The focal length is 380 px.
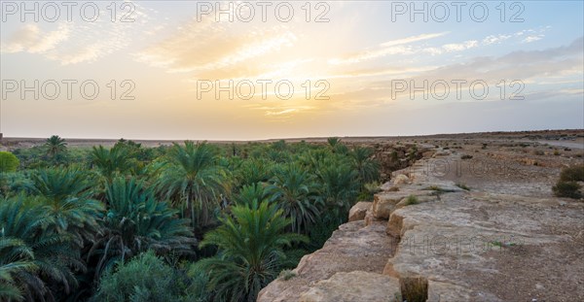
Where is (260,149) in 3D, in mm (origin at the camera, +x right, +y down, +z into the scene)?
(-3675, -226, 43594)

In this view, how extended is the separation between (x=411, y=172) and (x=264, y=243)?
35.4 feet

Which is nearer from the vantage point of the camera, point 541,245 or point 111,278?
point 541,245

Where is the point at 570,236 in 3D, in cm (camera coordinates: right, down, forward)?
(542, 166, 729)

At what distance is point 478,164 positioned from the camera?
21.8m

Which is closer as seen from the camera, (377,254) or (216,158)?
(377,254)

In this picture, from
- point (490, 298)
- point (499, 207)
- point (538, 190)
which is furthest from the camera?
point (538, 190)

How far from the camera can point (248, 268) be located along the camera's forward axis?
10820 mm

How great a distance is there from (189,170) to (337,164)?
9.18m

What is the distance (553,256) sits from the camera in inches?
246

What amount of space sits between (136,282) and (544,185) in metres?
14.3

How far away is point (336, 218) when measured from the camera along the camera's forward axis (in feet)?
62.4

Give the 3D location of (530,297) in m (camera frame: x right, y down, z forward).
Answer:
(3.08, 1.90, 4.84)

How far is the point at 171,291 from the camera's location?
11.0 meters

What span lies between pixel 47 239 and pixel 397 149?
128ft

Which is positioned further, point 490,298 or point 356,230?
point 356,230

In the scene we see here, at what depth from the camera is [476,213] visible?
9.31 meters

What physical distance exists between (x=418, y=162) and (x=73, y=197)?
2027 centimetres

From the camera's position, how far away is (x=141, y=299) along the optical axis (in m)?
9.36

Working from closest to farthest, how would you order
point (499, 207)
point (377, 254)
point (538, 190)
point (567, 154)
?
1. point (377, 254)
2. point (499, 207)
3. point (538, 190)
4. point (567, 154)

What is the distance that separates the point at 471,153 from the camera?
29781mm

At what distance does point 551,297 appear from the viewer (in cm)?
484

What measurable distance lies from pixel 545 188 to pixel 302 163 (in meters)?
14.8
